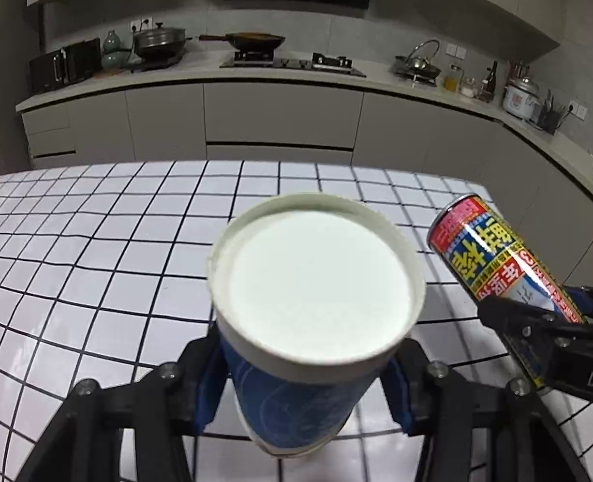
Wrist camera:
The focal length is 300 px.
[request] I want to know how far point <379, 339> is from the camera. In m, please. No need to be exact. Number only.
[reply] 0.06
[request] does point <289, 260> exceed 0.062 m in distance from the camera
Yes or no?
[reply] yes
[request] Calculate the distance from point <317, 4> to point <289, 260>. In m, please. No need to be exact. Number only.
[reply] 1.91
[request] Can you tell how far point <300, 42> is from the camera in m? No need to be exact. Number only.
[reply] 1.52
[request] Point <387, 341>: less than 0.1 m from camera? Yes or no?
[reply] yes
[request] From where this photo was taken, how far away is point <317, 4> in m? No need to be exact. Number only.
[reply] 1.35
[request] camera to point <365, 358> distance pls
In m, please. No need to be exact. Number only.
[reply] 0.06
